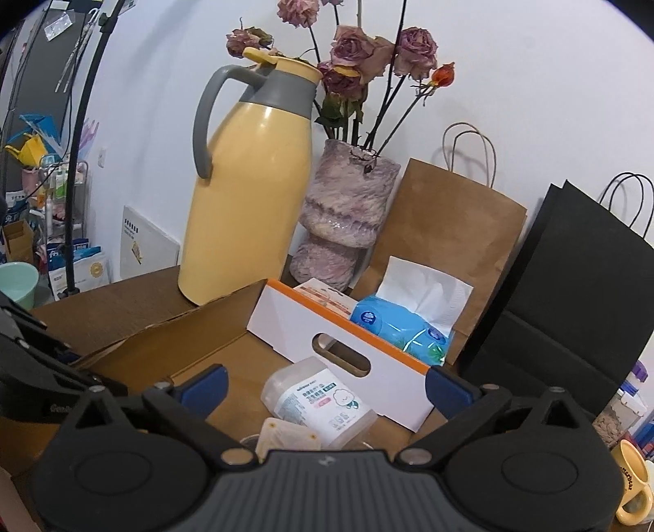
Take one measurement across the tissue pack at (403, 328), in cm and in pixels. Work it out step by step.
Actual span ≈ 12.9 cm
Endpoints: (358, 303), (445, 352)
Span in the image = √((445 - 358)² + (352 - 303)²) = 100 px
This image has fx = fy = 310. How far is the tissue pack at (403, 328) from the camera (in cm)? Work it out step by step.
Distance = focal length × actual span / span in the image = 310 × 12.9 / 100 = 40.0 cm
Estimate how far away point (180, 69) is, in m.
0.695
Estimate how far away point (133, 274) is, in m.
1.021
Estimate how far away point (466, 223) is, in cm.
41.3
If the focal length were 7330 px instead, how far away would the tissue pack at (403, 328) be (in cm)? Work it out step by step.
Distance = focal length × actual span / span in the image = 7330 × 12.9 / 100 = 945.6 cm
